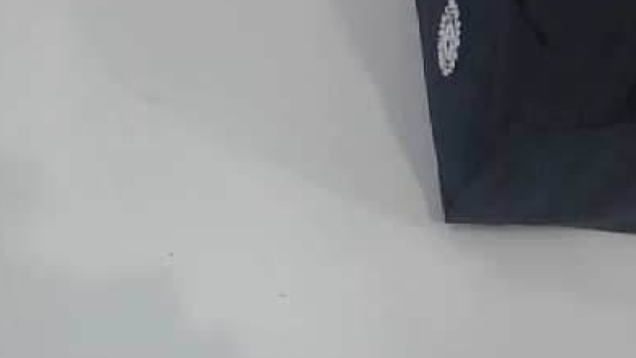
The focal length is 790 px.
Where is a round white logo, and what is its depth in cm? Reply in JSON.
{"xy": [449, 36], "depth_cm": 37.7}
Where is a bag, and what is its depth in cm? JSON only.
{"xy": [601, 39], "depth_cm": 29.6}
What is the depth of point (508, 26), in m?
0.311
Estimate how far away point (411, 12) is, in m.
0.472
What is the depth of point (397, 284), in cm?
38.7
